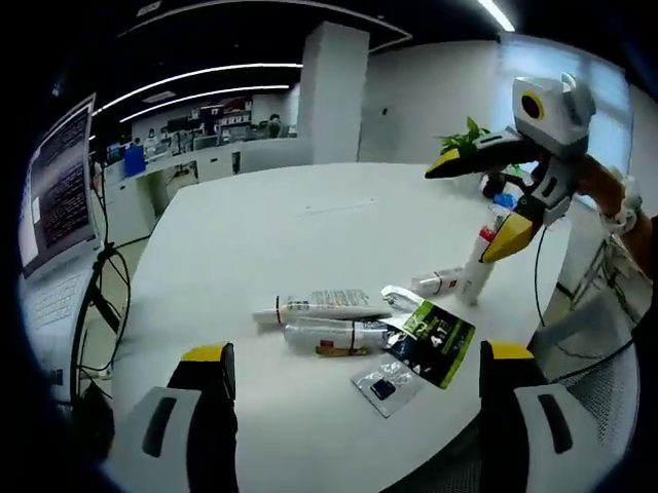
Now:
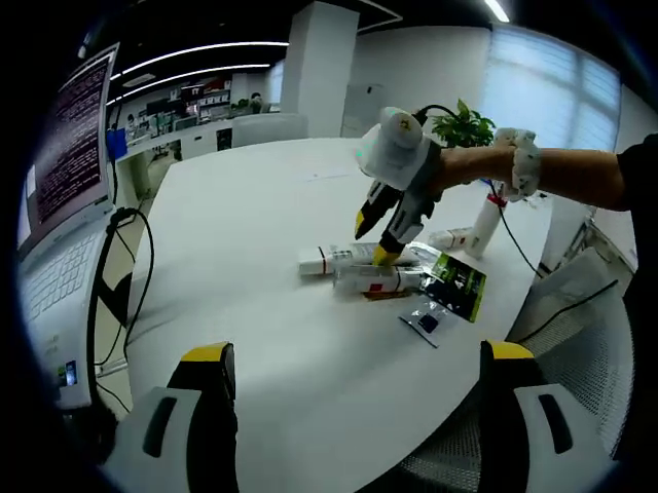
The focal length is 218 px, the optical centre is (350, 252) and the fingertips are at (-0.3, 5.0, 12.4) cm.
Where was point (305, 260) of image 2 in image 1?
[259, 310]
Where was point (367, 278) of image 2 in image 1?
[317, 334]
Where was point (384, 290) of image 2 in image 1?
[337, 347]
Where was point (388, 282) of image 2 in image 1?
[340, 340]
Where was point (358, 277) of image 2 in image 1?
[307, 332]
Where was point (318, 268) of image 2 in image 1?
[272, 318]
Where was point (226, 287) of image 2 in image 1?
[192, 327]
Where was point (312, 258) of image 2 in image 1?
[266, 308]
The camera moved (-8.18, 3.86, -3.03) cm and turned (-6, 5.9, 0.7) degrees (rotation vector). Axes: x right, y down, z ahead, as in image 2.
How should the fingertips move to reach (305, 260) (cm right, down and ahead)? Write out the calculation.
Match in image 1: (259, 310)
Lens distortion: too large to triangulate
Estimated depth ≈ 27.6 cm
Right of the camera = (x − centre x) × depth / focal length = (305 − 350) × 27.6 / 218 = -5.7 cm
Down from the camera = (y − centre y) × depth / focal length = (260 − 252) × 27.6 / 218 = 1.0 cm
Offset = (right, down, depth) − fingertips = (-5.7, 1.0, 27.6) − (-0.3, 5.0, 12.4) = (-5.4, -4.0, 15.2) cm
Between the fingers? no
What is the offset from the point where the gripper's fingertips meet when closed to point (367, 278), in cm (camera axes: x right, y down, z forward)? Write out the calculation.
Match in image 1: (317, 334)
Lens distortion: small
Without the rotation = (317, 334) rotated by (6, -5.9, -0.7) degrees = (296, 311)
Disparity in x = 296 − 367 = -71 px
Pixels from centre = 296 − 350 = -54 px
Depth = (focal length × move right − pixels from centre × move ahead) / disparity = (218 × (-8.18) − (-54) × (-3.03)) / (-71) = (-1783.24 − 163.62) / (-71) = -1946.86 / (-71) = 27.4 cm
Right of the camera = (x − centre x) × depth / focal length = (367 − 350) × 27.4 / 218 = 2.1 cm
Down from the camera = (y − centre y) × depth / focal length = (278 − 252) × 27.4 / 218 = 3.3 cm
Offset = (right, down, depth) − fingertips = (2.1, 3.3, 27.4) − (-0.3, 5.0, 12.4) = (2.4, -1.7, 15.0) cm
Between the fingers? no
